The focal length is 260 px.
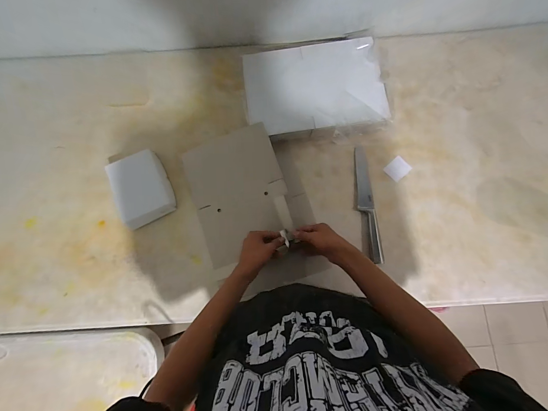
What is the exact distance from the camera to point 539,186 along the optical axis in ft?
2.102

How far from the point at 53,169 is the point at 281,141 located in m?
0.619

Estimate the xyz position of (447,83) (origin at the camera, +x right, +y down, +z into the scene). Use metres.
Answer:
(0.474, -0.334, 0.700)

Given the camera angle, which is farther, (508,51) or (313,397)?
(508,51)

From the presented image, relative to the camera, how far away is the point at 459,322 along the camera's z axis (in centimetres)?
132.2

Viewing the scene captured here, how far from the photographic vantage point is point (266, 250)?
55.3cm

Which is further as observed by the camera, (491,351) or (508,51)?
(491,351)

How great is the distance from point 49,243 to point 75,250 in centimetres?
5.5

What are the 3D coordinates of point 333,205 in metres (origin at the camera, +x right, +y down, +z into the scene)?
(0.153, 0.000, 0.654)

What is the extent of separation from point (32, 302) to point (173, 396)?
481mm

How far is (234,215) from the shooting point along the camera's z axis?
2.161 feet

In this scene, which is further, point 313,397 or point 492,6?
point 492,6

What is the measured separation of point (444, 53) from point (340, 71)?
31.1 centimetres

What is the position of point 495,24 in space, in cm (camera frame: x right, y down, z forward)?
(59.9, -49.1, 69.4)

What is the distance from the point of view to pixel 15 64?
625 millimetres

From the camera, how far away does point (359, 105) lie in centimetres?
65.8

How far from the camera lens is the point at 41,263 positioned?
59.9 cm

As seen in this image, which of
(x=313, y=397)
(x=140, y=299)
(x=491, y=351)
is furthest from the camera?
(x=491, y=351)

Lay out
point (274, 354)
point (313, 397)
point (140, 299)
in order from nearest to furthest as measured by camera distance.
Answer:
point (313, 397)
point (274, 354)
point (140, 299)

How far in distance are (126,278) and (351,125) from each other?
0.666m

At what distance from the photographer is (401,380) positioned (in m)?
0.258

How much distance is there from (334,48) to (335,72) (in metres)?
0.066

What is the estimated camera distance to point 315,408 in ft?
0.672
